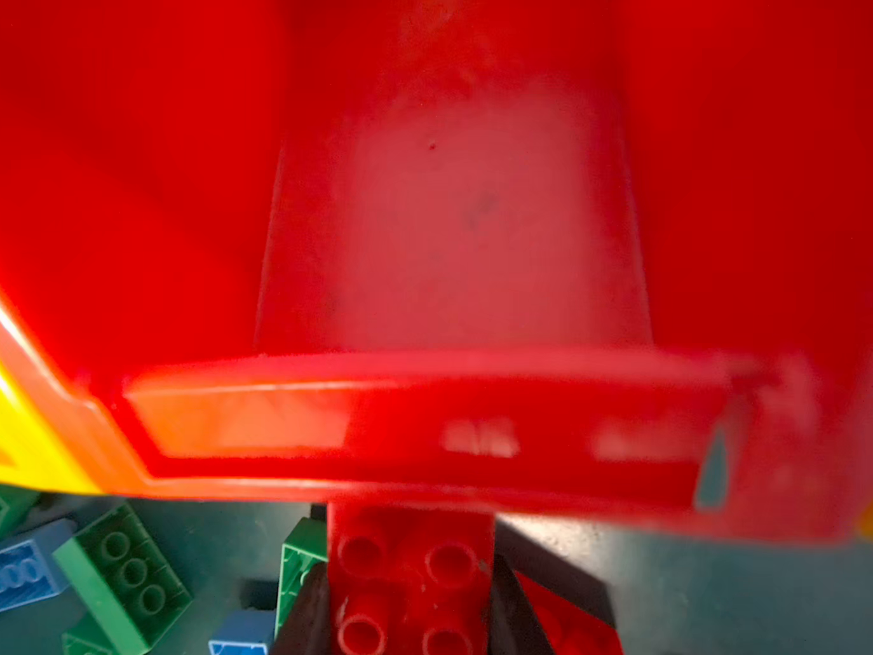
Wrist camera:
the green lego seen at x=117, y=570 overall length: 6.4 centimeters
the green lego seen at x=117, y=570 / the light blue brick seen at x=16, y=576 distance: 7.7 centimeters
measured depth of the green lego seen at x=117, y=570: 21.3 centimeters
